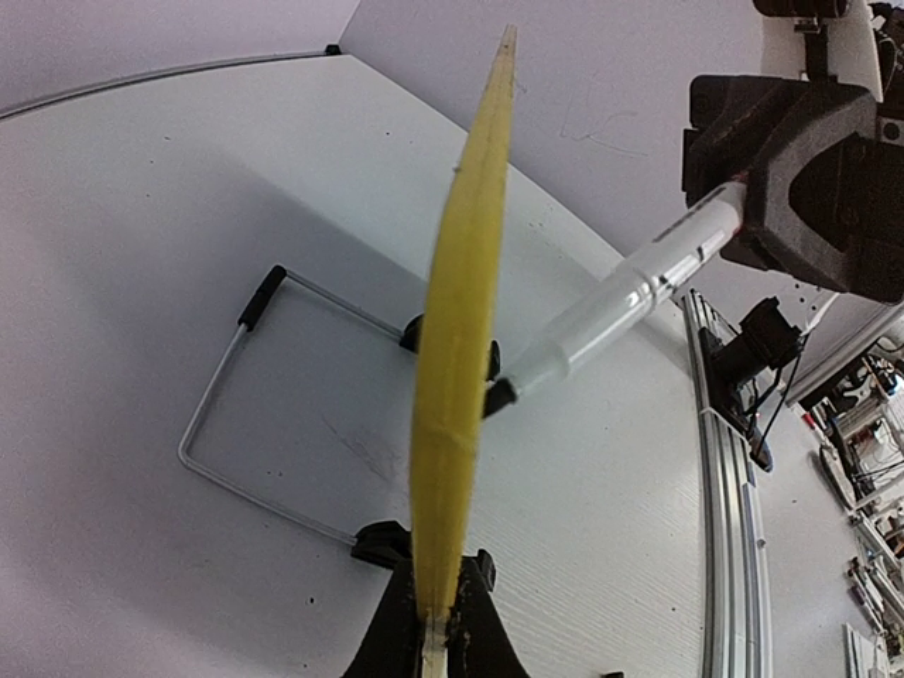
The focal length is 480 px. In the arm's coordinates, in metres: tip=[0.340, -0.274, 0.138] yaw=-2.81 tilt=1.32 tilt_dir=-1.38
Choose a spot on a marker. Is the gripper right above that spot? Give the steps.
Marker: at (644, 281)
Spot straight below the gripper: (291, 647)
Offset right in the picture ≈ 0.000 m
Offset up in the picture ≈ 0.024 m
Picture right, in the arm's axes = (cos(yaw), sin(yaw)) = (cos(-2.81), sin(-2.81)) = (-0.946, -0.326)
Picture up, in the arm's axes = (-sin(yaw), cos(yaw)) = (0.326, -0.946)
Move = offset right × picture right + offset up × picture up = 0.000 × (-0.946, -0.326) + 0.024 × (0.326, -0.946) = (0.008, -0.023) m
New position = tip + move = (0.340, -0.274) + (0.008, -0.023) = (0.348, -0.297) m
Distance to move = √(0.008² + (-0.023)²) = 0.024 m
Lined up (within 0.02 m)? 0.024 ≥ 0.02, so no
